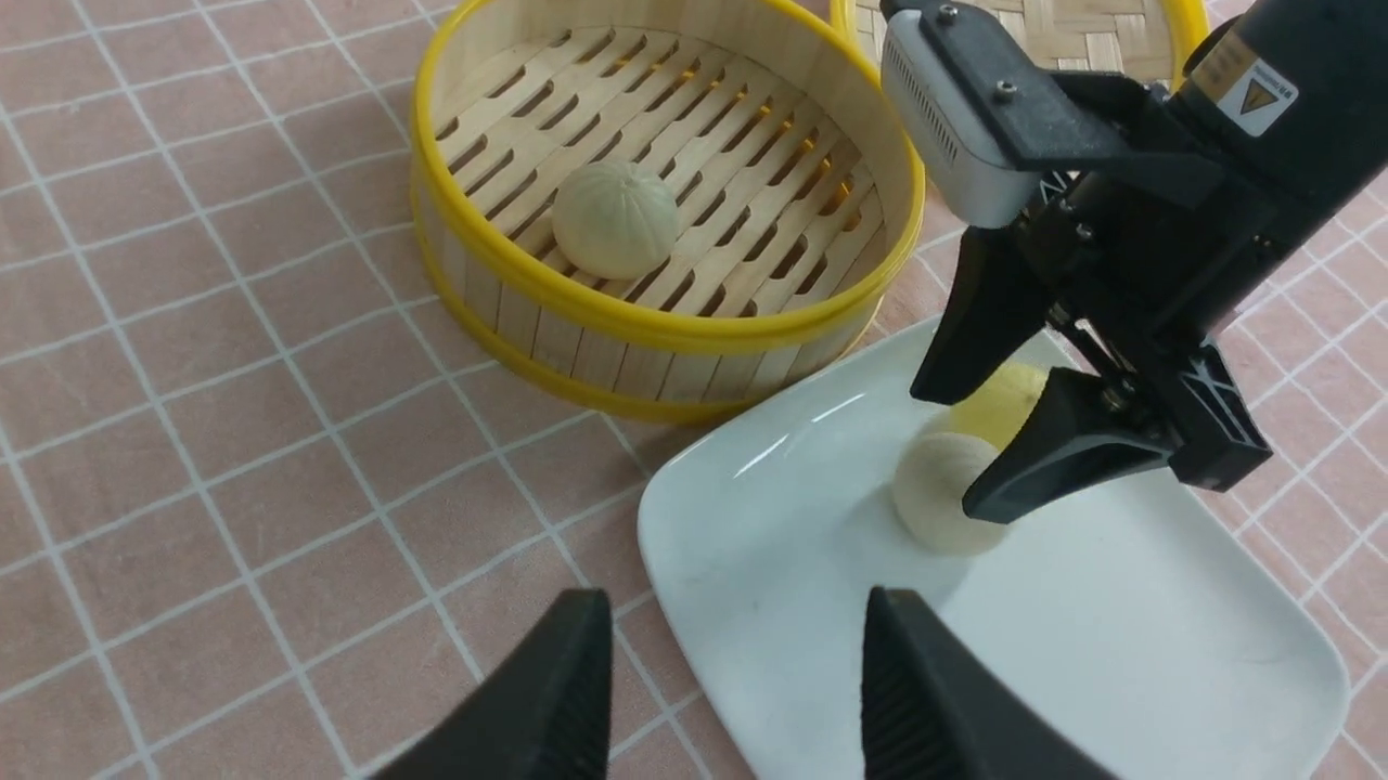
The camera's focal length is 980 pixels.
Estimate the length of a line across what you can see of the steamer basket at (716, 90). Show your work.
Real span: about 21.1 cm
Opposite edges: (414, 211), (921, 211)
Apparent span = 921 - 414 = 507 px
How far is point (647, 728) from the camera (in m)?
0.35
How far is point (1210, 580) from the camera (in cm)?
43.2
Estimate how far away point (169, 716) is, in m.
0.32
